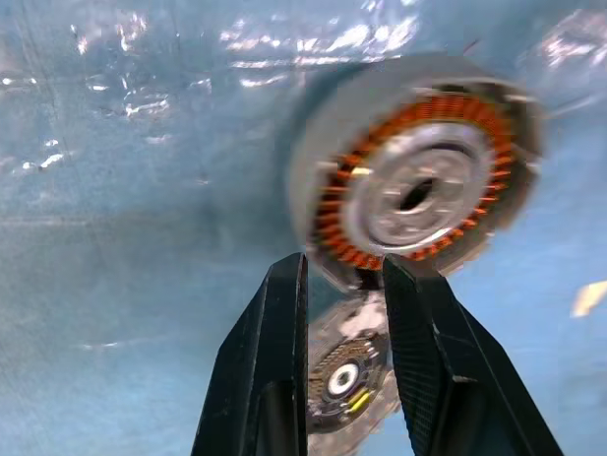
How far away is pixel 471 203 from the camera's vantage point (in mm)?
121

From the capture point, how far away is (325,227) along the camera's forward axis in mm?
112

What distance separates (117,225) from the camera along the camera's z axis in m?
0.141

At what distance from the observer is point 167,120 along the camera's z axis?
124 mm

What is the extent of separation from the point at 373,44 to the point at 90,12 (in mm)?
83

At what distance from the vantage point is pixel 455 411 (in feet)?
0.207

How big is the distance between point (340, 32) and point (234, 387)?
0.104 metres

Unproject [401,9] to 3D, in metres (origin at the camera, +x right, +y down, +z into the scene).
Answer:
(0.031, -0.068, 0.120)

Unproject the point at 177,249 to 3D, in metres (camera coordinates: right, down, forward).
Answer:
(-0.049, 0.008, 0.151)

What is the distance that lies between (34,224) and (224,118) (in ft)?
0.248

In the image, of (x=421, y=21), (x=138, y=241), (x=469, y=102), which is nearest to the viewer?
(x=469, y=102)

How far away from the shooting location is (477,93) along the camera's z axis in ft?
0.336

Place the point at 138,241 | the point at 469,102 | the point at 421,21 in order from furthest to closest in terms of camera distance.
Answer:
the point at 138,241 → the point at 421,21 → the point at 469,102

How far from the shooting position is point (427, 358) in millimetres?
69

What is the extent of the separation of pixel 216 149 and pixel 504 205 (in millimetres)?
98

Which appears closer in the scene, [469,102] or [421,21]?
[469,102]

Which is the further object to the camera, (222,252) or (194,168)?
(222,252)

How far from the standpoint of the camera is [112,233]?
0.465ft

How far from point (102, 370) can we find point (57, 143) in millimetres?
102

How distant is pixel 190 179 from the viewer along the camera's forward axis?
0.137 m

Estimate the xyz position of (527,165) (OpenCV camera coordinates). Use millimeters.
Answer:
(72, -20, 124)

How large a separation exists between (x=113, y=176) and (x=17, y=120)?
3.1cm
